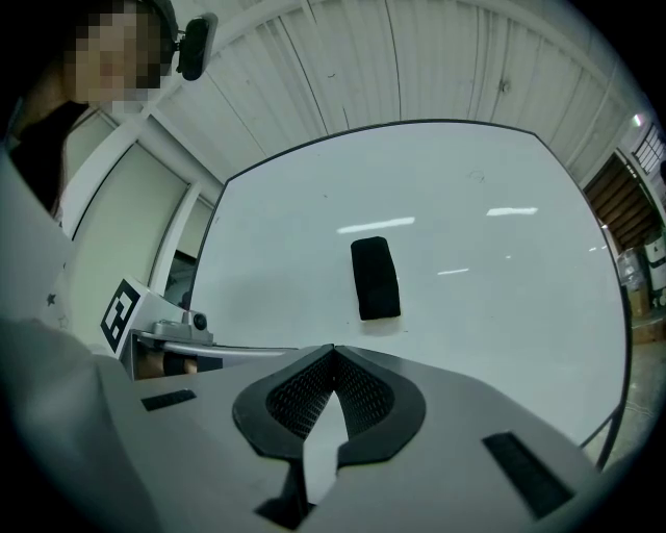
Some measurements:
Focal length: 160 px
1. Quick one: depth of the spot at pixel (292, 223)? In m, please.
About 0.311m.
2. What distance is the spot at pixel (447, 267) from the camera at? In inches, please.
It's 7.8in away.
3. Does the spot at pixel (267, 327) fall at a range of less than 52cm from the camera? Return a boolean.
true
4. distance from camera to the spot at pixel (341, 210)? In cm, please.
I'd say 28.4cm.
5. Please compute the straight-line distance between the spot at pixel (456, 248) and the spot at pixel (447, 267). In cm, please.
Somewhere around 3.4cm.
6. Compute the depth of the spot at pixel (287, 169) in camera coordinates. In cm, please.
I'd say 38.5cm.
